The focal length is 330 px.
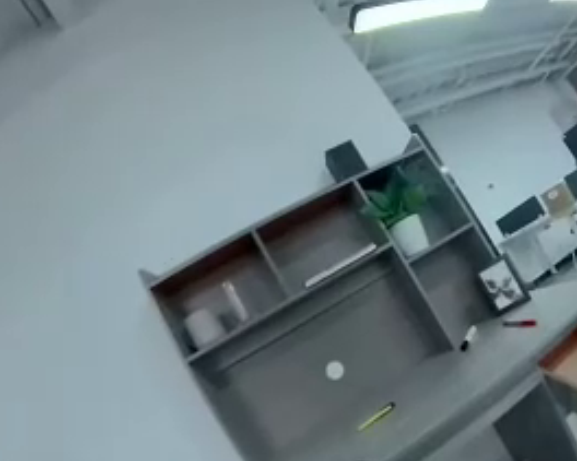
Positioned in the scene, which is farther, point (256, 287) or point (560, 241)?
point (560, 241)

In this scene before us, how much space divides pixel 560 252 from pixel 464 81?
251.5cm

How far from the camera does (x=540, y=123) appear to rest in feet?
12.507

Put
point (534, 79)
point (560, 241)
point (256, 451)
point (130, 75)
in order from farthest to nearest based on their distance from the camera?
point (534, 79) → point (560, 241) → point (130, 75) → point (256, 451)

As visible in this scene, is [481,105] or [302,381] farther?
[481,105]

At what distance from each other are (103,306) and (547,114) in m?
5.472

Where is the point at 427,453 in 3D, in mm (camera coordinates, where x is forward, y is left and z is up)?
(421, -211, -360)

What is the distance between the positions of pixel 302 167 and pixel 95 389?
92.6 cm

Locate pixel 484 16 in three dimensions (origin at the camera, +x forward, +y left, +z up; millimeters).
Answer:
(2729, -1771, 2247)

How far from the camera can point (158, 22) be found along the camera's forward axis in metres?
1.339

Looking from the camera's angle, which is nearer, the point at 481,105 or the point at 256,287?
the point at 256,287

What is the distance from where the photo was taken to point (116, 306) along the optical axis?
0.968 meters

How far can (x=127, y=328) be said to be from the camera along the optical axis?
945 millimetres

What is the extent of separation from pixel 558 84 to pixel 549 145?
1.321 meters

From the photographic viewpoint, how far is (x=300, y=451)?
70.0cm

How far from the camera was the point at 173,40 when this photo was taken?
1.293m

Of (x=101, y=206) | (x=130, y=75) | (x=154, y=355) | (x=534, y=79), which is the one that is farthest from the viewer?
(x=534, y=79)

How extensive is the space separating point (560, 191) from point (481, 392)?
2.867 meters

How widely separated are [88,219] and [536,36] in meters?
4.831

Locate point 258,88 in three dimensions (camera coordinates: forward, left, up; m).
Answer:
(1.183, 0.115, 0.499)

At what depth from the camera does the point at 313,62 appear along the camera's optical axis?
4.003 feet

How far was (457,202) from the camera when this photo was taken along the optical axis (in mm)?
887

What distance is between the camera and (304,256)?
3.209 ft
